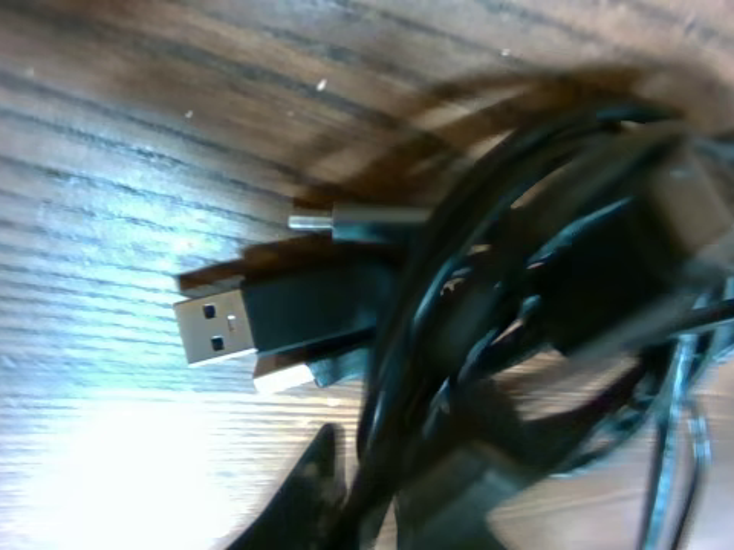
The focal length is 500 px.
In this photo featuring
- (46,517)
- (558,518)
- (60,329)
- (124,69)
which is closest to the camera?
(124,69)

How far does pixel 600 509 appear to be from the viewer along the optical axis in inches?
11.43

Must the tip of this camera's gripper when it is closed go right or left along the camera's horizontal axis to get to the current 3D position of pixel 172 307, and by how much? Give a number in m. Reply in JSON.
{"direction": "left", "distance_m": 0.039}

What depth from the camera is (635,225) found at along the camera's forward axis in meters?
0.076

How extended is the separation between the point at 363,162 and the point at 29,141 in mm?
49

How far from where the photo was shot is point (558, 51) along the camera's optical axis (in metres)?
0.079

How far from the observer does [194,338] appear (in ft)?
0.336

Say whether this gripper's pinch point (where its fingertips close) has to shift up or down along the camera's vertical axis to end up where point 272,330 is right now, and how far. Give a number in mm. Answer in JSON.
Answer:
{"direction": "up", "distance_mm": 23}

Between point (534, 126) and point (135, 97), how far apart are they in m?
0.062

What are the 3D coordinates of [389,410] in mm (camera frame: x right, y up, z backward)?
(4, -24, -89)

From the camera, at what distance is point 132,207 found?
0.080 meters

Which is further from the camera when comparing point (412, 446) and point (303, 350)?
point (303, 350)

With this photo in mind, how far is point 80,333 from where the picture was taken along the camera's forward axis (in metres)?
0.096

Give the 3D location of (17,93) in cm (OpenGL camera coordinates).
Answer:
(-4.5, 2.4, -6.5)

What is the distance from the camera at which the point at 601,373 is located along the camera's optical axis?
0.161m

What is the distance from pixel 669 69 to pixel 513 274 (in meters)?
0.047

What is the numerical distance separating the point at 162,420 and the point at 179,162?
73mm

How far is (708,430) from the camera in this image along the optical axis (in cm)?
23.5

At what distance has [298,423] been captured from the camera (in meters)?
0.138

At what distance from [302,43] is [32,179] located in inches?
1.74

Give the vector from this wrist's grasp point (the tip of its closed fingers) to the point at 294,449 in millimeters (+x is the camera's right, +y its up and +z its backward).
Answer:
(-23, -18, -52)

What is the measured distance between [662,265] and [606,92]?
0.109 feet

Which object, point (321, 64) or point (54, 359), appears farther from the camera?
point (54, 359)

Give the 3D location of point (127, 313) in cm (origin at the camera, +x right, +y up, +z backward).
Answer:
(-4.6, -0.7, -9.6)

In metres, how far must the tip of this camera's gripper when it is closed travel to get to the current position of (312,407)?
0.042

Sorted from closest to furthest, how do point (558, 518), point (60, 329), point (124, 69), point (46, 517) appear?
1. point (124, 69)
2. point (60, 329)
3. point (46, 517)
4. point (558, 518)

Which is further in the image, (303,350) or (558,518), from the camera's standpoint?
(558,518)
